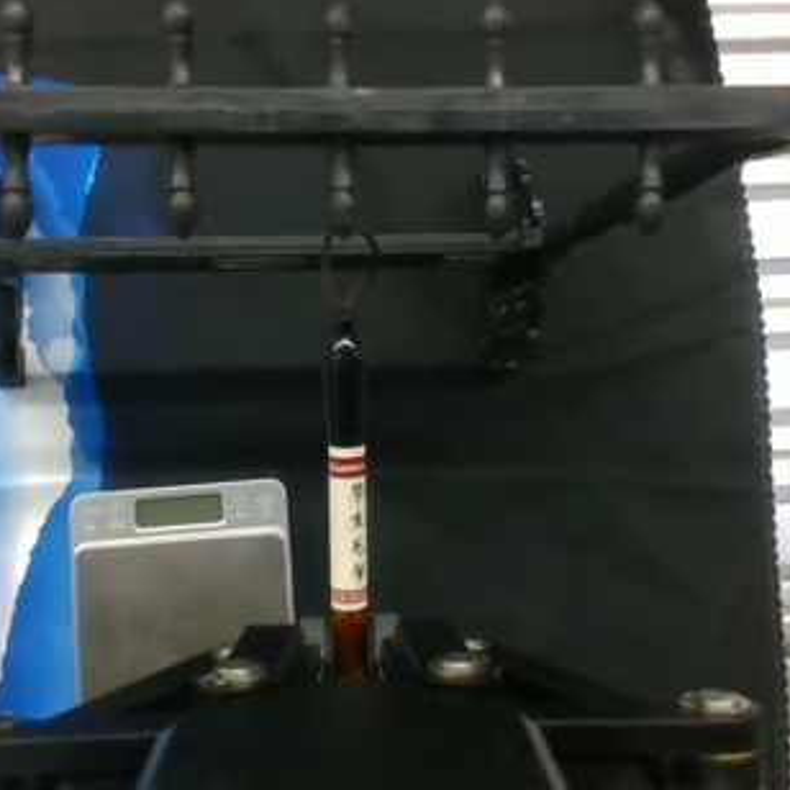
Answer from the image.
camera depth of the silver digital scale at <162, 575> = 56 centimetres
